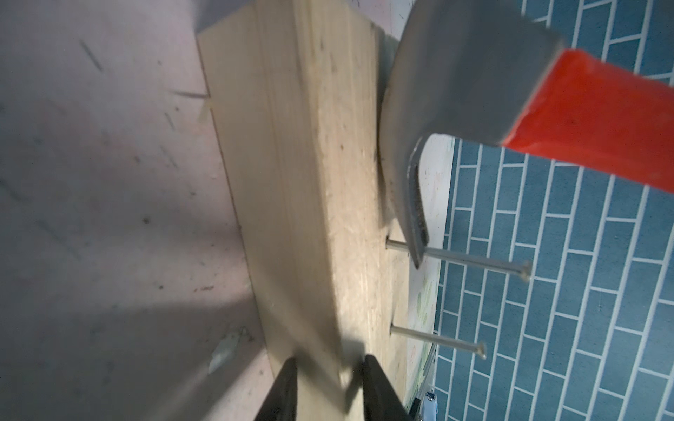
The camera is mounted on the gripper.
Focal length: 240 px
(1) you're the gripper. is the wooden block at (300, 231) less than 0.028 meters from your fingertips? Yes or no?
Solution: no
